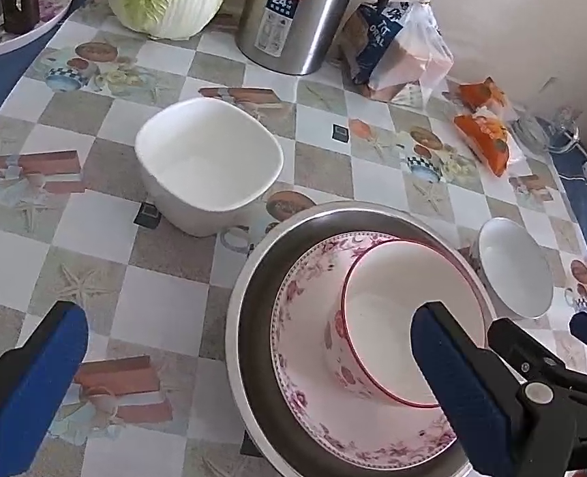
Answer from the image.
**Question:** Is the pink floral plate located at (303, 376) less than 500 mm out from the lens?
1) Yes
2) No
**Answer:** 1

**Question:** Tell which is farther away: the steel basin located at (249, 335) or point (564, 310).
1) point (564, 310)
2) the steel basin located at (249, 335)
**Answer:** 1

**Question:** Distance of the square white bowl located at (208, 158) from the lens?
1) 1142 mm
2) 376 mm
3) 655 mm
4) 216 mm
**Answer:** 2

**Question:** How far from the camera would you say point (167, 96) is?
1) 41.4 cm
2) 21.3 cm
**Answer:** 1

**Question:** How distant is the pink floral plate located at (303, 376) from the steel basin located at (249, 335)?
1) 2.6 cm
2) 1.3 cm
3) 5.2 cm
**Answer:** 3

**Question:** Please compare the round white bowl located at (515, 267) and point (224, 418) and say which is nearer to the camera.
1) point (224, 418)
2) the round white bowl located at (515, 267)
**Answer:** 1

